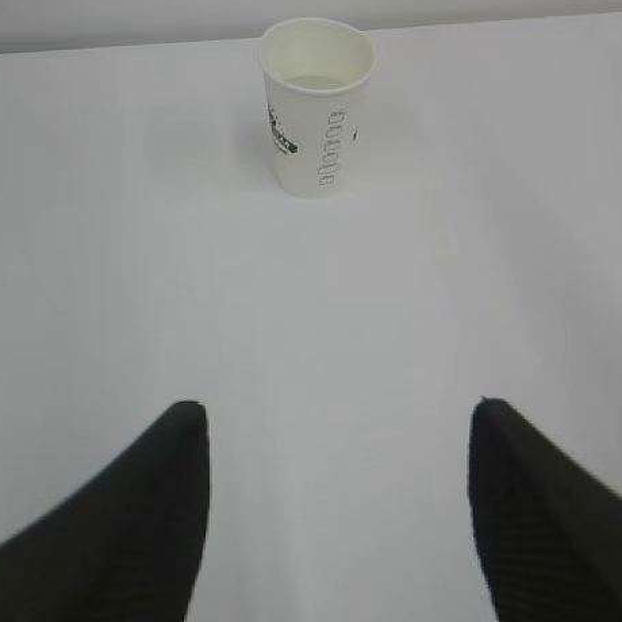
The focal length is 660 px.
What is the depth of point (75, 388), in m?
0.420
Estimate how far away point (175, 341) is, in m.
0.446
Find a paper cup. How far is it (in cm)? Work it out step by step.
Pixel: (317, 60)
Opposite edges: (317, 19), (317, 196)
Apparent size = 196 - 19 = 177 px
Actual size: about 13.3 cm
Depth = focal length * actual size / apparent size = 660 * 13.3 / 177 = 49.6 cm
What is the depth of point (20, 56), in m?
0.638
